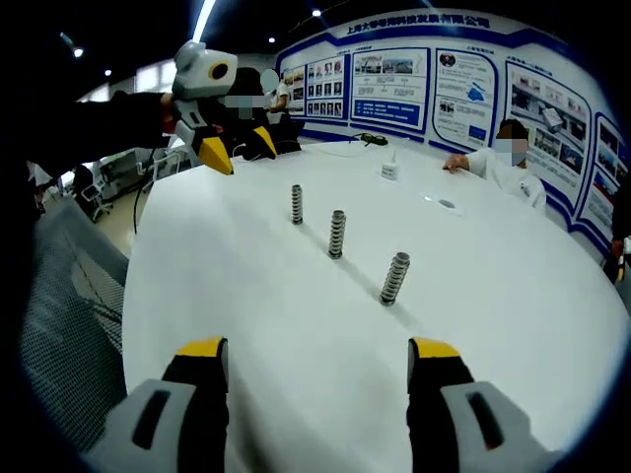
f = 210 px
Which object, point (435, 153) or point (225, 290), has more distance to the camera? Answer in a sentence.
Between point (435, 153) and point (225, 290), the more distant from the lens is point (435, 153).

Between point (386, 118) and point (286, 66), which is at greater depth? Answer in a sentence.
Of point (386, 118) and point (286, 66), the one with the larger depth is point (286, 66).

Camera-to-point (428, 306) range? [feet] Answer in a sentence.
From the lens, point (428, 306) is about 0.6 ft away.

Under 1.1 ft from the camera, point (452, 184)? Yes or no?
No

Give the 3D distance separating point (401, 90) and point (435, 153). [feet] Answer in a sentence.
The real-world distance between point (401, 90) and point (435, 153) is approximately 2.7 ft.

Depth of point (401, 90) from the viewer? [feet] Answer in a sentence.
In this image, the depth of point (401, 90) is roughly 5.6 ft.

